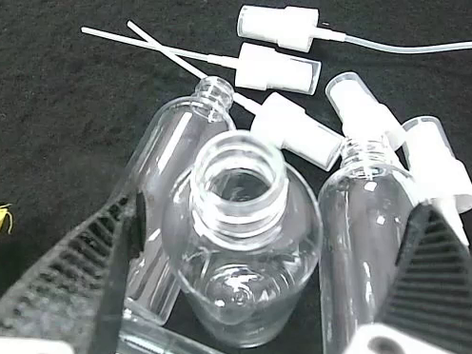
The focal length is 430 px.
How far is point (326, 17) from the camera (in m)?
0.25
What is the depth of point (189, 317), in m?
0.18
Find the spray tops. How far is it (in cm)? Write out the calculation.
Pixel: (277, 27)
Opposite edges: (238, 20), (345, 35)
Size in the image = √((345 - 238)² + (35 - 20)²) = 108 px
Physical size ≈ 5.9 cm
Distance from the camera = focal length × physical size / size in the image = 430 × 5.9 / 108 = 23.5 cm
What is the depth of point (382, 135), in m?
0.19
